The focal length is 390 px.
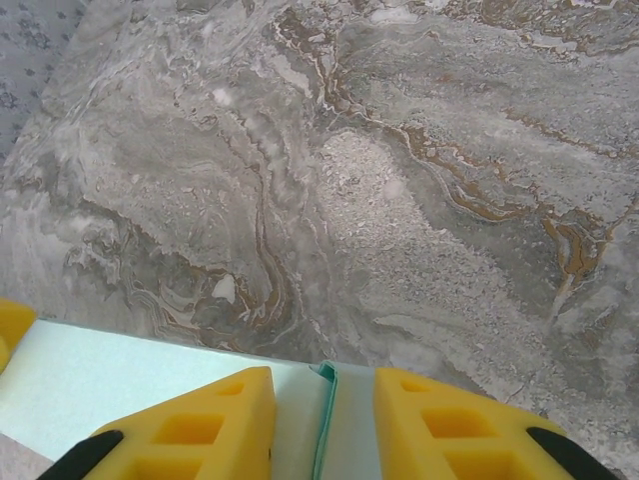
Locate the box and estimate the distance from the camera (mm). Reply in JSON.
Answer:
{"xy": [120, 385], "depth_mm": 129}

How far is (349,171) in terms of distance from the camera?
241 millimetres

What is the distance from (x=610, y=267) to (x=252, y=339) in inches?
7.23

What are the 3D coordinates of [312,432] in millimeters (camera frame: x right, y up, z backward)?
(-2, -44, -90)

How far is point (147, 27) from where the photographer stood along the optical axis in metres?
0.479

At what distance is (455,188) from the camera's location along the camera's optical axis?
203mm

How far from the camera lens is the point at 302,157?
0.875 ft

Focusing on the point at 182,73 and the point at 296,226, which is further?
the point at 182,73

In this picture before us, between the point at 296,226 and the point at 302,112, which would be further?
the point at 302,112

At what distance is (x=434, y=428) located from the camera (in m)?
0.072

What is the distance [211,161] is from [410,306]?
0.206m

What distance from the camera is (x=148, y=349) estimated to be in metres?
0.132

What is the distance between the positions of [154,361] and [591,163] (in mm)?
197

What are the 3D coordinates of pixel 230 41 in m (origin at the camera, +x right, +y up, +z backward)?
(-0.086, 0.188, -0.367)

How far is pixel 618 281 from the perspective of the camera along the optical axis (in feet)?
0.505

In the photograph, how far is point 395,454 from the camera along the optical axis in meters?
0.071

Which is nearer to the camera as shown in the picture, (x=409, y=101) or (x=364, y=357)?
(x=364, y=357)

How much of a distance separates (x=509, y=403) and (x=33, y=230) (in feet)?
1.648
